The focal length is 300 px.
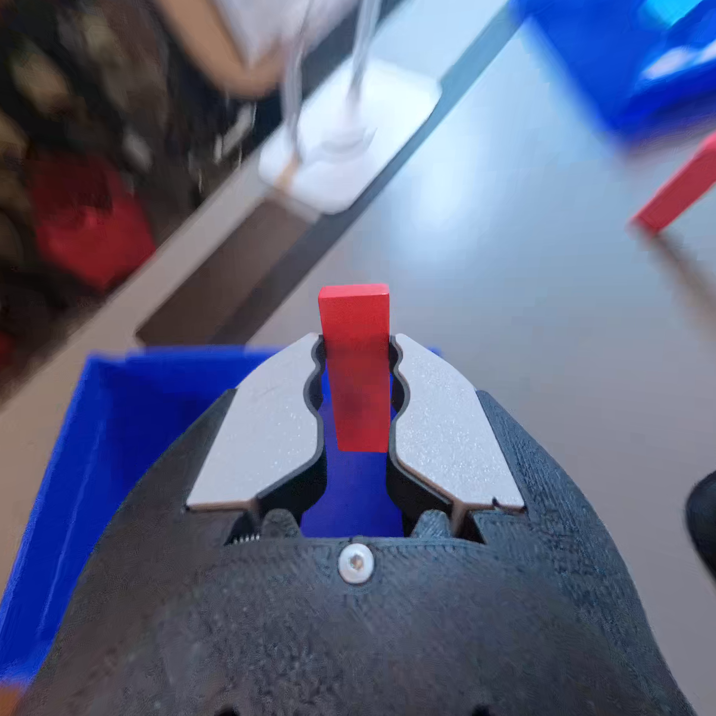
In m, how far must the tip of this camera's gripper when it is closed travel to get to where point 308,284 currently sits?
0.236

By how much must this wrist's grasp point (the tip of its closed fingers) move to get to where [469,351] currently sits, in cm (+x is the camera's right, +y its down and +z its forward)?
(11.4, 0.3, 16.2)

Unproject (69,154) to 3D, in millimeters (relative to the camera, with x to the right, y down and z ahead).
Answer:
(-1252, -885, 1304)

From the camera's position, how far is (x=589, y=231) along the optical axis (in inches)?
12.84

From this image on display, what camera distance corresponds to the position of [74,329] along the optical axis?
1.353m

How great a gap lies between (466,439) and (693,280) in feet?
1.259

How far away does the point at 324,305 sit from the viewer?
0.122 meters

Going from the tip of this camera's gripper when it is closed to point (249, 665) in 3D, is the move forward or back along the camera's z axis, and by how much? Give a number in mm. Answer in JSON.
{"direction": "back", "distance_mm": 105}

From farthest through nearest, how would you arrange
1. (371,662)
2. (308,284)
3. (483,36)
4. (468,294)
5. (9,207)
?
(9,207) → (483,36) → (308,284) → (468,294) → (371,662)

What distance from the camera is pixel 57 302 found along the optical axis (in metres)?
1.412

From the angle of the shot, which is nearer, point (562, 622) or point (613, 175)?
point (562, 622)

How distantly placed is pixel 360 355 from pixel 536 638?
102 mm

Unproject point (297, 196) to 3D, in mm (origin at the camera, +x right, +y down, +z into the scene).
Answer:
(-81, -215, 400)

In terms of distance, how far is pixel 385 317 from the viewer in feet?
0.411

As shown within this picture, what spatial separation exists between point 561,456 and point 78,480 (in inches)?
15.83

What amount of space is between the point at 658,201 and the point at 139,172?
6.870 feet

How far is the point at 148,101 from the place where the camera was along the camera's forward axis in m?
1.714

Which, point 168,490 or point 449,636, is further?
point 168,490

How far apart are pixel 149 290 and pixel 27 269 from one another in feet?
5.627

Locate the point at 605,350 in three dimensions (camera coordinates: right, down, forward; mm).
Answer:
(236, -7, 287)

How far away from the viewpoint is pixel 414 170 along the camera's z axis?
15.18 inches

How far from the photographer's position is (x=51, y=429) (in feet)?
1.146

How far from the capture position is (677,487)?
246mm

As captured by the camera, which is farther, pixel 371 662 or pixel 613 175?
pixel 613 175

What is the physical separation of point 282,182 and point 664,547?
54.4 cm

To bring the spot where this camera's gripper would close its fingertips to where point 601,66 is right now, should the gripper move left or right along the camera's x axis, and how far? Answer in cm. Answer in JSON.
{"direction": "right", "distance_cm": 27.0}

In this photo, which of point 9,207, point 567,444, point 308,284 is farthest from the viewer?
point 9,207
